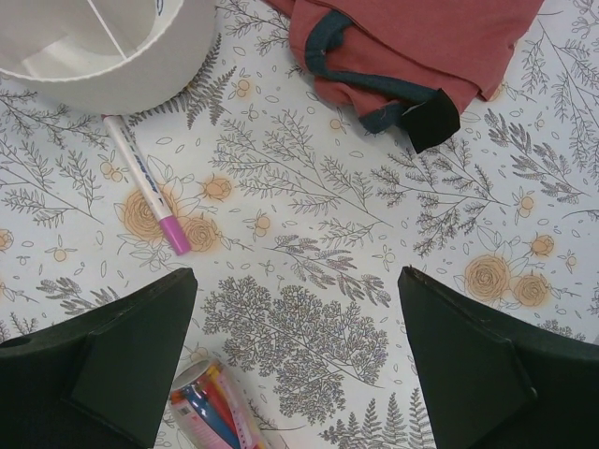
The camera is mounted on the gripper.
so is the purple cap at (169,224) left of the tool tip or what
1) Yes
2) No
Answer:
1) Yes
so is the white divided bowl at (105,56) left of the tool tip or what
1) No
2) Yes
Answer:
2) Yes
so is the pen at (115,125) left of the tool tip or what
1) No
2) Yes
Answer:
2) Yes
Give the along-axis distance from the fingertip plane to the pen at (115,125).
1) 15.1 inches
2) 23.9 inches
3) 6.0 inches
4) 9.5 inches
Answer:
3) 6.0 inches
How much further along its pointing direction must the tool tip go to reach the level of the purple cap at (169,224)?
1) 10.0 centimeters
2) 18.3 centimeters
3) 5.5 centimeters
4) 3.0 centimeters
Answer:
1) 10.0 centimeters
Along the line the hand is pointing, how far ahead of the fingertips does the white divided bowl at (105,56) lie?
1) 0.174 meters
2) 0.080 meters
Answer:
1) 0.174 meters
